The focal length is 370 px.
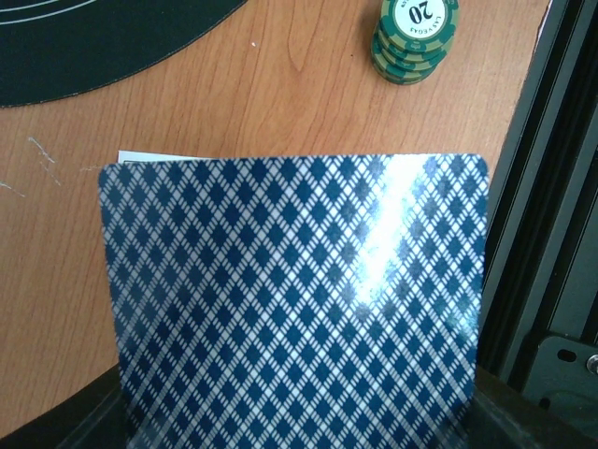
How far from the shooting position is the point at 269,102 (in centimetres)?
20.9

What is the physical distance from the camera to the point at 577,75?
0.217m

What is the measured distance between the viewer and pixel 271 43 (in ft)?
0.679

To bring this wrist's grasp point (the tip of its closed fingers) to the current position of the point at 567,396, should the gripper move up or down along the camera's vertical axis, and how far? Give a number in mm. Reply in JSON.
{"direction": "down", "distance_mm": 63}

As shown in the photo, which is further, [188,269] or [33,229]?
[33,229]

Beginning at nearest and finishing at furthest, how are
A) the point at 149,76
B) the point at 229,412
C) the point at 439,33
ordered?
the point at 229,412 → the point at 439,33 → the point at 149,76

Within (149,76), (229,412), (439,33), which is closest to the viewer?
(229,412)

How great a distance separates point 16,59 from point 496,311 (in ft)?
1.065

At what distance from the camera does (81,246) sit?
0.704ft

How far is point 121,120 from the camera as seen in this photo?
21.0 centimetres

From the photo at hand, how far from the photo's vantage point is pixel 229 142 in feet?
0.690

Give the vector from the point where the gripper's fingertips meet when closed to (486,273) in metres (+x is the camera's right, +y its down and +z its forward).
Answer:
(0.122, -0.004, 0.138)

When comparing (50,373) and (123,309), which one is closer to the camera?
(123,309)

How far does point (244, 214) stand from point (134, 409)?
0.039 m

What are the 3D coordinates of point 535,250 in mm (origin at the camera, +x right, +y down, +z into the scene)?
(145, 14, 219)

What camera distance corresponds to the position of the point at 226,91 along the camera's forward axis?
209 mm

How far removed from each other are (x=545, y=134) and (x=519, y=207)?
0.153 ft

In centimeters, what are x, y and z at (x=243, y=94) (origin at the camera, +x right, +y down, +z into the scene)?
(-3.0, -7.5, 20.9)

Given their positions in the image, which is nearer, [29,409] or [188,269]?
[188,269]

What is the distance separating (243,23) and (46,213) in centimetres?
16.0

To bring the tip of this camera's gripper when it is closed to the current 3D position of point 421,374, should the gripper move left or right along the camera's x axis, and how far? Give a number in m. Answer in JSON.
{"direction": "right", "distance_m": 0.021}

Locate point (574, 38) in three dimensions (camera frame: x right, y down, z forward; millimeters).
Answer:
(166, -112, 216)

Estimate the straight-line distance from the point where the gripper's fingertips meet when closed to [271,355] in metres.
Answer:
0.039

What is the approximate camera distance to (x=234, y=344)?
59mm

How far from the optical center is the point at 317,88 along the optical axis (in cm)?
20.8

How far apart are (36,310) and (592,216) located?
33.4 cm

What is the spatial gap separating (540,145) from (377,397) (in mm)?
227
